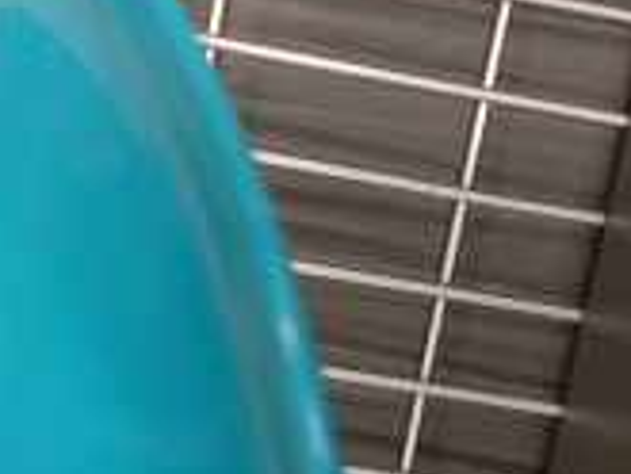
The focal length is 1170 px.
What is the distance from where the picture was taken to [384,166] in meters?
0.369

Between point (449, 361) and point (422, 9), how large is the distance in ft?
0.364

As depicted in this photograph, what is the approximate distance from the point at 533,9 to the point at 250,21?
0.286 ft

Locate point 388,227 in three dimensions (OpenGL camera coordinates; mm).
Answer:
(23, 3, -372)

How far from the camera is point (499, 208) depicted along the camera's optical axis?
1.228 ft

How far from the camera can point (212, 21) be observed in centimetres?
35.6

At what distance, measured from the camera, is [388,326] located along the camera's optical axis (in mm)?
376

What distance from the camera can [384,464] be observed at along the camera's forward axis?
377 mm

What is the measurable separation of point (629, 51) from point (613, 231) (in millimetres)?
57

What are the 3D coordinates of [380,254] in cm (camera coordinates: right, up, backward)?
(2.1, -0.5, -37.3)

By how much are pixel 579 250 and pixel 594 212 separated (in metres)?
0.013

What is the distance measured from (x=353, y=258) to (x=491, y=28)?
0.082 m

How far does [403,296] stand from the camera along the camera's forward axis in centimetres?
37.4

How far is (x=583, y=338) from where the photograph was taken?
368 millimetres

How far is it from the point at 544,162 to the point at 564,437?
0.086m

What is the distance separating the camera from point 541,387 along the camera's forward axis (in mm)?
379

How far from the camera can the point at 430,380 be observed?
0.374 meters

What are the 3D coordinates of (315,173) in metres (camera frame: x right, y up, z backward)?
(0.000, 0.020, -0.367)
